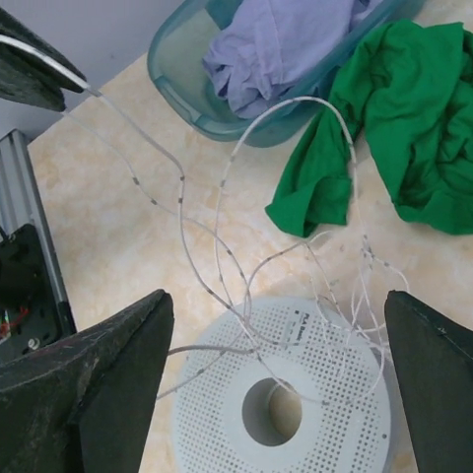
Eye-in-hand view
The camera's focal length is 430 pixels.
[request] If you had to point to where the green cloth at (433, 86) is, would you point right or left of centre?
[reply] right
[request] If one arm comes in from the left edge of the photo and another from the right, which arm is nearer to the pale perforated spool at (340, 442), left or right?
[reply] right
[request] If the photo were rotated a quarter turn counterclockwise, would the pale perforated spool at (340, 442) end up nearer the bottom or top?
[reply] top
